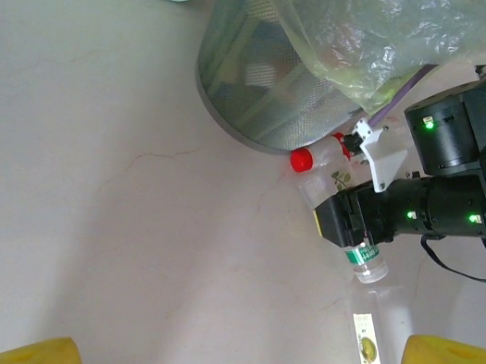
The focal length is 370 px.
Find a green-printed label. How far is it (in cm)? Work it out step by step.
Position in the image: (360, 255)
Opposite edges: (349, 260), (378, 249)
Size in the image = √((378 - 349)² + (260 - 249)²) = 31 px
Physical size ≈ 3.4 cm
Distance from the camera = focal length · physical size / size in the image = 370 · 3.4 / 31 = 40.6 cm
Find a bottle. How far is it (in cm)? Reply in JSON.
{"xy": [379, 335], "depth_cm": 45.0}
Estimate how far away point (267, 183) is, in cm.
47.8
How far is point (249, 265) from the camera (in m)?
0.435
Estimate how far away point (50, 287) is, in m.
0.348
